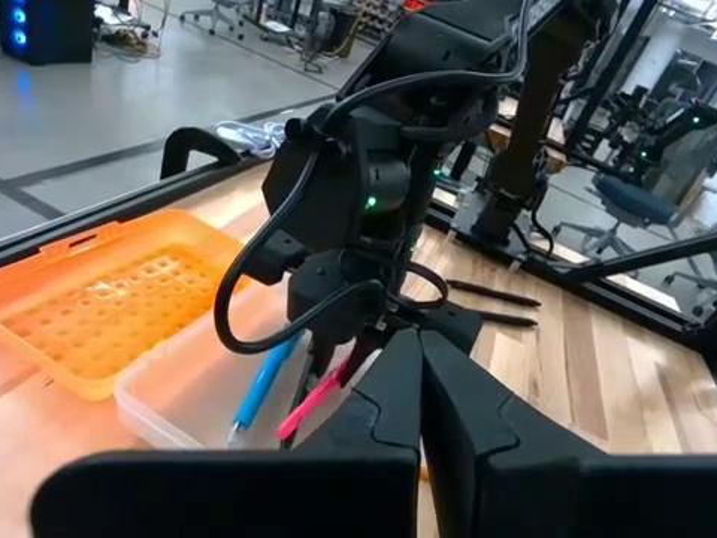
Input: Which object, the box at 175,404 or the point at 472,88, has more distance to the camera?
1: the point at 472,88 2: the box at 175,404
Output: 2
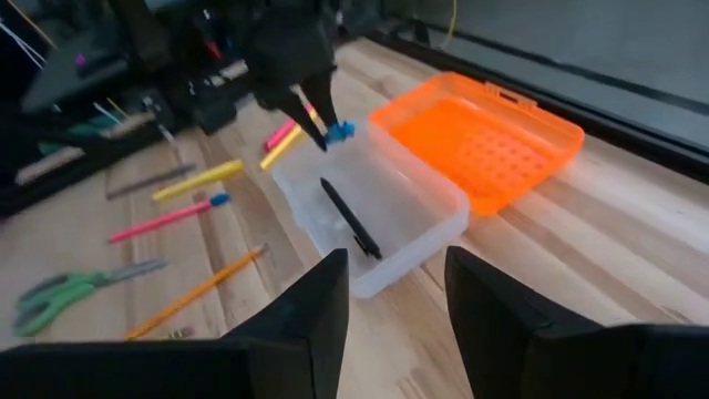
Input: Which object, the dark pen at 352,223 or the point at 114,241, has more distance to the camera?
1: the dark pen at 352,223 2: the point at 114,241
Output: 2
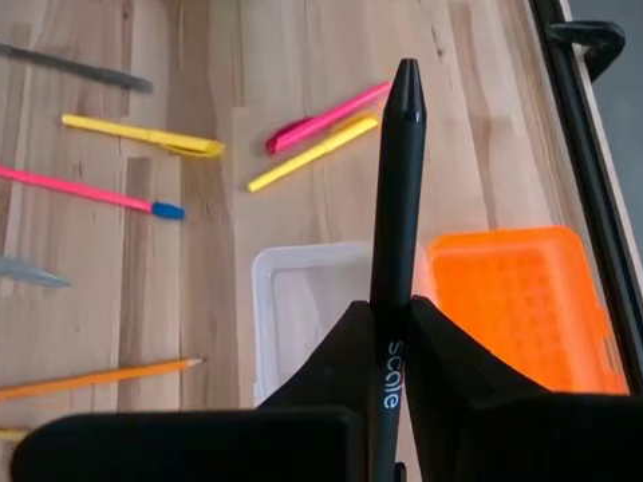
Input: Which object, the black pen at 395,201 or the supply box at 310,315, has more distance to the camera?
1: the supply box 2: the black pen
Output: 1
